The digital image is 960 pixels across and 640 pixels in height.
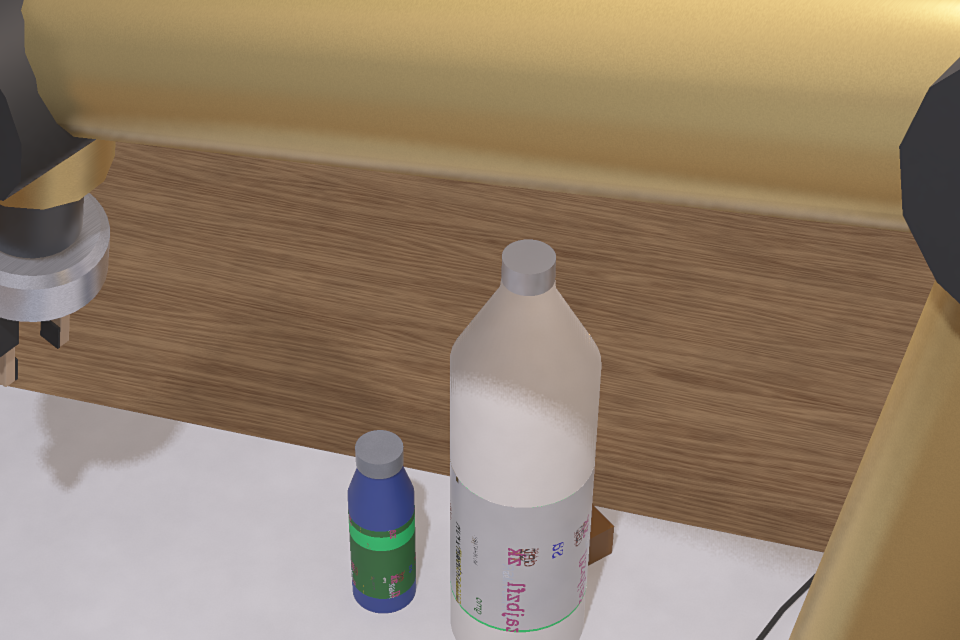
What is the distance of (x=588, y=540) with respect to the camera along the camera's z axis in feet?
3.996

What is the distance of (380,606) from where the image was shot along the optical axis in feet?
4.214

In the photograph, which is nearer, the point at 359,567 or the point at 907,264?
the point at 359,567

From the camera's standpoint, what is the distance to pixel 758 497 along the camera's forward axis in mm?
2509

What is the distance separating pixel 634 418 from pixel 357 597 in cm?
135.4

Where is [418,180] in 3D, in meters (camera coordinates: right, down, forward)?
(-0.094, -0.214, 2.997)

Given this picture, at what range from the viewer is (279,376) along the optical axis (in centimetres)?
266.9

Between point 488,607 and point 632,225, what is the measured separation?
1745mm

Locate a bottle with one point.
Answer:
(522, 458)

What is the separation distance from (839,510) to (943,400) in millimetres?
1898

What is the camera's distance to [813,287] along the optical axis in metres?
2.818

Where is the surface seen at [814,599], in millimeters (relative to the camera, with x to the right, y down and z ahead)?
(128, 107, 750)

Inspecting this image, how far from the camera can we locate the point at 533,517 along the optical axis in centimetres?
115.7

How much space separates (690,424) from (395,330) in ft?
1.442

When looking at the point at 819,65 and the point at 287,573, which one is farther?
the point at 287,573

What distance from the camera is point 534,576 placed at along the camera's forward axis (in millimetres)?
1193

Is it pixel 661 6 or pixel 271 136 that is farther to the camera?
pixel 271 136

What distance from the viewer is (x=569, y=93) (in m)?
0.660
